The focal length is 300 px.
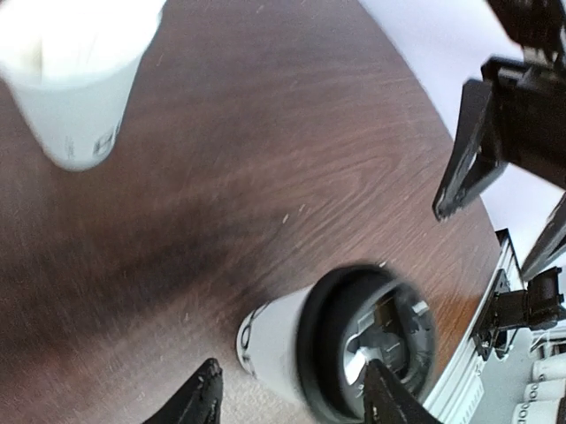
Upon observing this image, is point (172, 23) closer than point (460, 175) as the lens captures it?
No

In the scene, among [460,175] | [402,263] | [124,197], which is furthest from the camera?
[402,263]

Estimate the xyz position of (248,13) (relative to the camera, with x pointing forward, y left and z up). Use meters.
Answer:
(0.315, 0.053, 0.265)

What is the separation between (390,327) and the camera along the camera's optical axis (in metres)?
0.126

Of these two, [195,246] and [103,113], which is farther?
[195,246]

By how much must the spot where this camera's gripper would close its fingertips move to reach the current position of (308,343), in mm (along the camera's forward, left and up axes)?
(20, -6, 4)

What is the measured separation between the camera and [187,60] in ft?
0.818

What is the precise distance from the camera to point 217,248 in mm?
220

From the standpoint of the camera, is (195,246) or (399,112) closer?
(195,246)

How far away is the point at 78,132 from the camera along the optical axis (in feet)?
0.437

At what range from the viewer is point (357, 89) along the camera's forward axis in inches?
14.92

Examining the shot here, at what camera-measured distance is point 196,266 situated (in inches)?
8.15

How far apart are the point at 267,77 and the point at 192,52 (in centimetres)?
8.6

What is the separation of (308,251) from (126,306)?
0.513 ft

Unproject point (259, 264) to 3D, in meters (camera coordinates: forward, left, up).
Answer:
(0.234, 0.025, -0.035)

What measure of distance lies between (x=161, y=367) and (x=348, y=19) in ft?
1.860

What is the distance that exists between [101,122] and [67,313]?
0.122 m

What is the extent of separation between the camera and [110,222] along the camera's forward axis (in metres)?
0.182

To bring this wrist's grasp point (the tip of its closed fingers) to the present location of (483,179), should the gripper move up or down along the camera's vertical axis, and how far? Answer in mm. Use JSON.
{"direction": "up", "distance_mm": 77}

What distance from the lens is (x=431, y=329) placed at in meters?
0.134

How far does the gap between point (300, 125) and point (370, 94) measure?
16.2 cm

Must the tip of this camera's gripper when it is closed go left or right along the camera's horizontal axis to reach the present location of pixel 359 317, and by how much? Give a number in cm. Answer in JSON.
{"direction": "right", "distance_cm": 2.7}

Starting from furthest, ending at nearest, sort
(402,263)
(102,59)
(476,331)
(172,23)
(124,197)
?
(476,331)
(402,263)
(172,23)
(124,197)
(102,59)

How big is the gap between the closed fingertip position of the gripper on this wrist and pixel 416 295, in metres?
0.076

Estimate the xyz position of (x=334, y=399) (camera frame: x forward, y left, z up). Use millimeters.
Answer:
(103, -18, -71)

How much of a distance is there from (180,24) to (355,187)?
10.36 inches

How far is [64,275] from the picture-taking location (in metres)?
0.155
